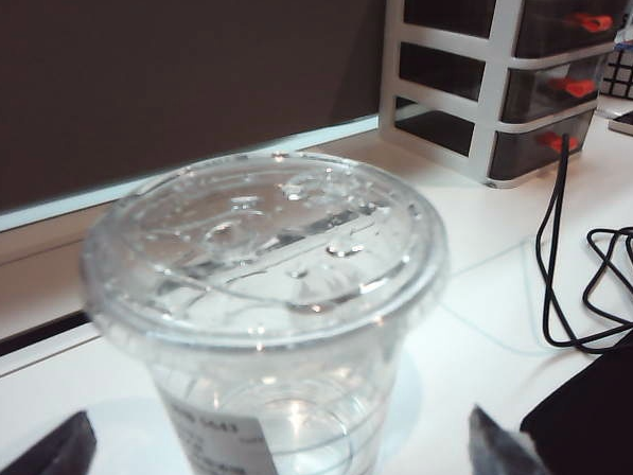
viewer distance to the spot at pixel <608, 367>: 9.4 inches
the spot at pixel <520, 286> depth from viewpoint: 11.9 inches
farther of the spot at pixel <523, 63> and the spot at pixel <484, 344>: The spot at pixel <523, 63>
range to the spot at pixel <514, 433>: 8.3 inches
the spot at pixel <2, 251> camera range: 13.5 inches
the spot at pixel <523, 63>–the spot at pixel <514, 433> distance: 10.5 inches
the spot at pixel <5, 207> depth (from camera): 14.6 inches
